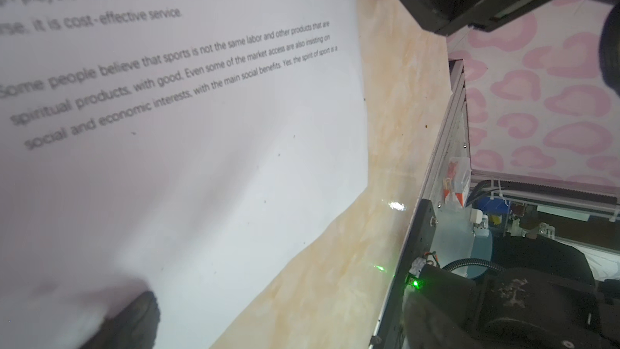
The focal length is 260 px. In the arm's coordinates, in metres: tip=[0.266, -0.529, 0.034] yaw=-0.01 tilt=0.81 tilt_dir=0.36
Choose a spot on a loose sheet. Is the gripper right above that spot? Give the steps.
Loose sheet: pixel (197, 167)
Spot straight below the gripper: (226, 270)
Gap right in the picture ≈ -0.011 m
Gap up in the picture ≈ 0.046 m
Picture right, in the arm's axes = (cos(yaw), sin(yaw)) = (cos(-0.01), sin(-0.01)) = (1.000, -0.010)
Picture up, in the arm's axes = (-sin(yaw), cos(yaw)) = (0.010, 1.000)
Move = gap right × picture right + gap up × picture up = -0.011 × (1.000, -0.010) + 0.046 × (0.010, 1.000) = (-0.011, 0.046) m
Goal = tip + move = (0.266, -0.529) + (-0.011, 0.046) = (0.255, -0.483) m
Length of the move = √((-0.011)² + 0.046²) = 0.047 m
Lined up (within 0.02 m)? 0.047 ≥ 0.02, so no
